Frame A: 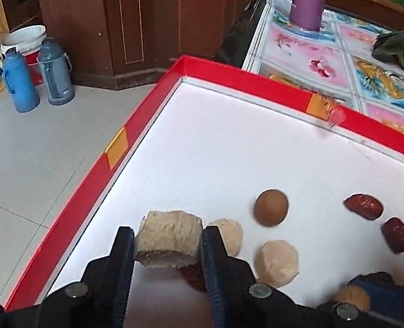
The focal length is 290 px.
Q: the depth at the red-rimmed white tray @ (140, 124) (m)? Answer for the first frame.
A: 0.21
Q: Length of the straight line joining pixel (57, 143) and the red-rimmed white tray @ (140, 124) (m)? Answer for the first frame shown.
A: 1.22
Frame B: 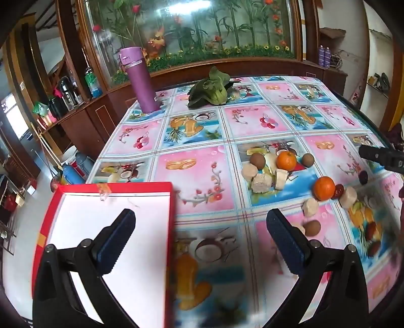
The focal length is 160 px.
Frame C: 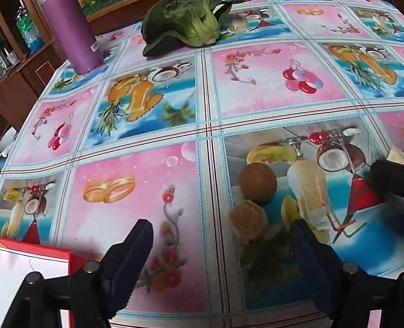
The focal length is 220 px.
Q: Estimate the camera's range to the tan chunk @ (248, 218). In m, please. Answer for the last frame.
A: 0.12
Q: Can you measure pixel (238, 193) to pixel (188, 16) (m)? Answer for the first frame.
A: 1.34
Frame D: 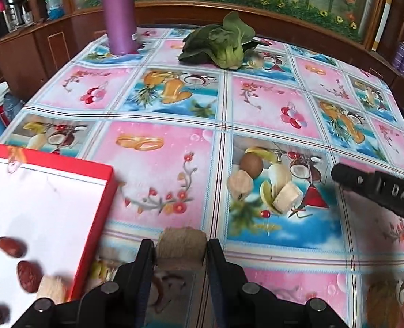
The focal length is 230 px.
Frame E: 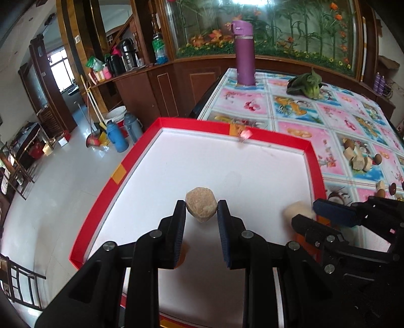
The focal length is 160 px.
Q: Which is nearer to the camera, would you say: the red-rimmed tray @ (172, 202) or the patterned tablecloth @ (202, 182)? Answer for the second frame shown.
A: red-rimmed tray
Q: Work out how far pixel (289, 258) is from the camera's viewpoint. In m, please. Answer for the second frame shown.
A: 0.07
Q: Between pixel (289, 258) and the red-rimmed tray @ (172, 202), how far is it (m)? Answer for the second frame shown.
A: 0.15
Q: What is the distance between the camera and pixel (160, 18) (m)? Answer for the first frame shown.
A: 1.35
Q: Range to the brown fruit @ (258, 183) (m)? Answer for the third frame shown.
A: 0.13
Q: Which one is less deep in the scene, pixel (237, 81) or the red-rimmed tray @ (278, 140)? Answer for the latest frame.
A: red-rimmed tray @ (278, 140)
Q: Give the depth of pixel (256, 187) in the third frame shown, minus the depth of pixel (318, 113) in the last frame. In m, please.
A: -0.17
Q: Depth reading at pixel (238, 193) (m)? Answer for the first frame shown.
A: 0.20
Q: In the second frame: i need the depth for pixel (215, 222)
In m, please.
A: 0.19
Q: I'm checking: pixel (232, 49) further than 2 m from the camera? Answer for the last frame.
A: No.
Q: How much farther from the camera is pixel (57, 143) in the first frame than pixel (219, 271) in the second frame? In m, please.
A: 1.10
